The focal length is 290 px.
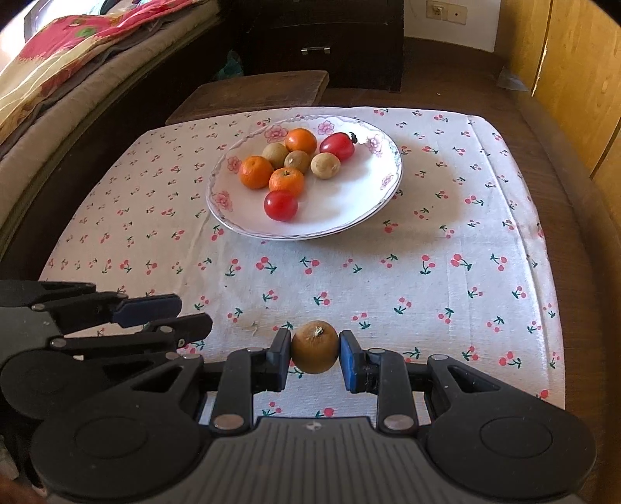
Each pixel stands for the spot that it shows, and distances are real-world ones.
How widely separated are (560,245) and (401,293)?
1.938 feet

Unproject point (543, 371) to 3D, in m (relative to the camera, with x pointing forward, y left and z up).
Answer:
(0.156, -0.174, -0.077)

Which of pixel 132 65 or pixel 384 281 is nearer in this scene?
pixel 384 281

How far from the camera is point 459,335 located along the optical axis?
18.7cm

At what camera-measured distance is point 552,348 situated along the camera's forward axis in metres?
0.162

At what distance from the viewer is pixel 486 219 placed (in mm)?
231

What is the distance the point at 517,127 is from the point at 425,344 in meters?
0.965

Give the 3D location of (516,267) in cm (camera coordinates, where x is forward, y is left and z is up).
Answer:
(20.2, -17.3, 0.2)

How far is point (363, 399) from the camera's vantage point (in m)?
0.177

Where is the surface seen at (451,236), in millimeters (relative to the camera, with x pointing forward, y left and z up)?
(228, -119, 29)

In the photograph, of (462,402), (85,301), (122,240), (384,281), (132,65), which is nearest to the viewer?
(462,402)

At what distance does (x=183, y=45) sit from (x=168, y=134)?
0.399 m

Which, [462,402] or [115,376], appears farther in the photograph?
[115,376]

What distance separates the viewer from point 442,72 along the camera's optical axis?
911mm

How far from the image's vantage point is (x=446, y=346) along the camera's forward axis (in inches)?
7.27

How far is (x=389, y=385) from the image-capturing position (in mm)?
74

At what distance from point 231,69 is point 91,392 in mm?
983

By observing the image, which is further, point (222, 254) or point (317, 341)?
point (222, 254)

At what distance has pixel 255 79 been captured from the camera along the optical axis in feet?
1.504

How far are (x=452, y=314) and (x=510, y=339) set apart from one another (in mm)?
52

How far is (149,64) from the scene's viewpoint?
0.452m

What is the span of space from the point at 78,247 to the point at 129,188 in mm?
109

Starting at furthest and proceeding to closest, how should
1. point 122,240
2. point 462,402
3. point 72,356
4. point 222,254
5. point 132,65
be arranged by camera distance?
point 132,65 > point 122,240 > point 222,254 > point 72,356 > point 462,402
